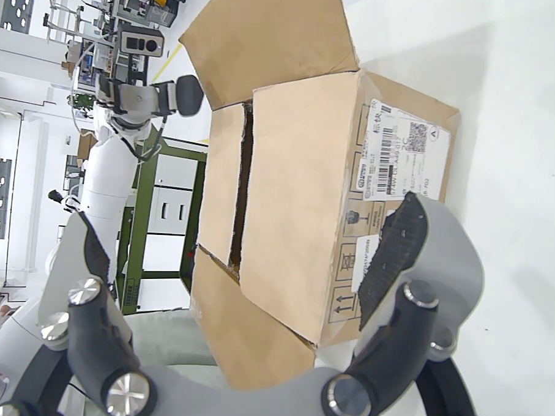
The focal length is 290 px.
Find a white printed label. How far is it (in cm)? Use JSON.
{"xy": [407, 147], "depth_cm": 25.5}
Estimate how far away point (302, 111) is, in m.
0.281
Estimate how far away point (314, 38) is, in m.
0.239
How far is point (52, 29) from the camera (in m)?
5.265
